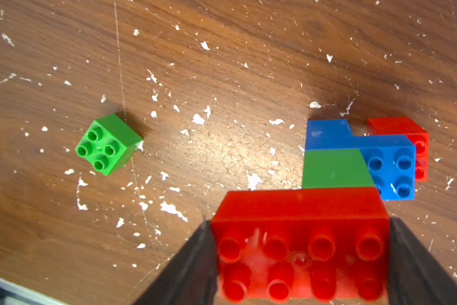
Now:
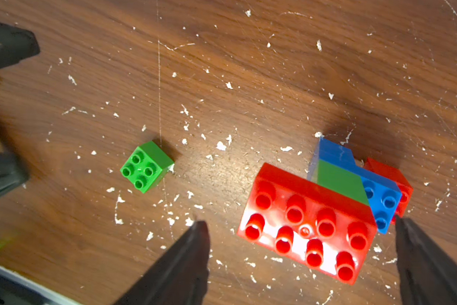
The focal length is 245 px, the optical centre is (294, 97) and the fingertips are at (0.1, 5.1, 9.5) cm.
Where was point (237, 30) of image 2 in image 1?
out of view
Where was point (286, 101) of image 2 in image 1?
[276, 65]
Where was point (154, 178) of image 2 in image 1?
[118, 158]
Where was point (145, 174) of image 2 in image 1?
[106, 153]
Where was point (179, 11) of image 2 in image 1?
out of view
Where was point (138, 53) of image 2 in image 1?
[89, 5]
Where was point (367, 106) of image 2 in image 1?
[373, 70]
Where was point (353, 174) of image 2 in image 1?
[353, 150]
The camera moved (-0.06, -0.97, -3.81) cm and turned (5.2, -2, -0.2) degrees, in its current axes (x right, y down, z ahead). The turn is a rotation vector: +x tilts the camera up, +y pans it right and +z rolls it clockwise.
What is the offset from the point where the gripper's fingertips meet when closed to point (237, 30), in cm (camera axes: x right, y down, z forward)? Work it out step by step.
Same point in image 1: out of view, so can't triangulate
Depth by eye ≈ 23.0 cm
Right of the camera ≈ -5.4 cm
Down from the camera ≈ -5.9 cm
From the fingertips = (right, down, depth) - fingertips = (-5.4, -5.9, 23.0) - (0.1, 5.1, 9.5) = (-5.5, -11.0, 13.5) cm
Would the fingertips close on that exact spot? no
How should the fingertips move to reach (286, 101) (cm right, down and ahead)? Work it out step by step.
Same point in image 1: (276, 65)
Lens distortion: small, but non-square pixels can throw off triangulation
Depth by eye ≈ 23.1 cm
Right of the camera = (x - centre x) · depth / focal length = (286 - 294) · 23.1 / 245 = -0.8 cm
Down from the camera = (y - centre y) · depth / focal length = (101 - 97) · 23.1 / 245 = 0.4 cm
From the fingertips = (right, down, depth) - fingertips = (-0.8, 0.4, 23.1) - (0.1, 5.1, 9.5) = (-0.9, -4.7, 13.6) cm
Would the fingertips close on that exact spot? no
